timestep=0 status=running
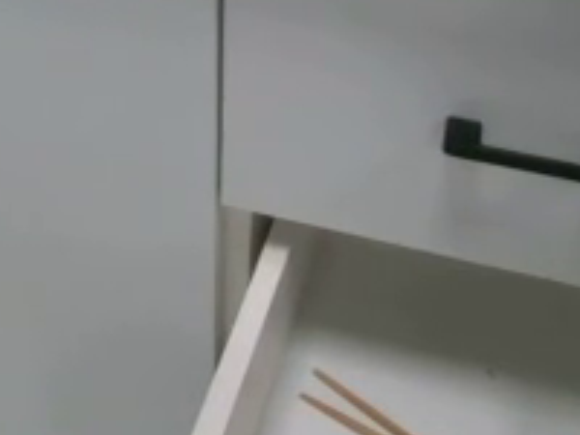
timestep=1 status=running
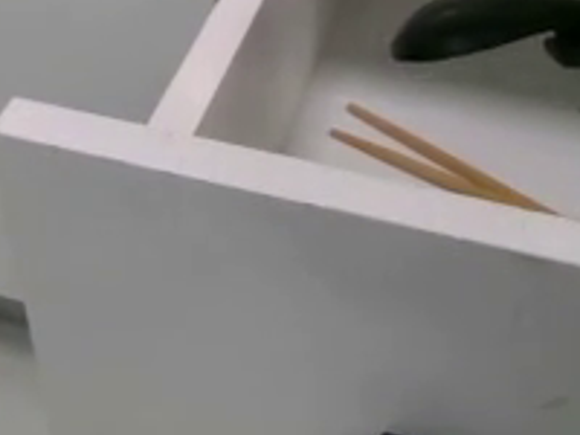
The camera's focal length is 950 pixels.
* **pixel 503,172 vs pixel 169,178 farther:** Pixel 503,172
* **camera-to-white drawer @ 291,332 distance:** 0.32 m
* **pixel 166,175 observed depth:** 0.28 m
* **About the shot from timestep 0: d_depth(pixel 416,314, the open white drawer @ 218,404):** 0.21 m
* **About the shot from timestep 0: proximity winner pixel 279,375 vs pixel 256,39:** Pixel 256,39
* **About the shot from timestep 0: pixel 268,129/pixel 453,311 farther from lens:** Pixel 453,311
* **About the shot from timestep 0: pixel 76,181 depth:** 0.66 m
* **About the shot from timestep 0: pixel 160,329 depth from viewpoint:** 0.74 m
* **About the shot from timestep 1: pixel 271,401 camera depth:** 0.35 m
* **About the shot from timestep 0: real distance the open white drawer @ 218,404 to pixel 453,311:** 0.28 m
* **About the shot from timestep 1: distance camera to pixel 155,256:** 0.31 m
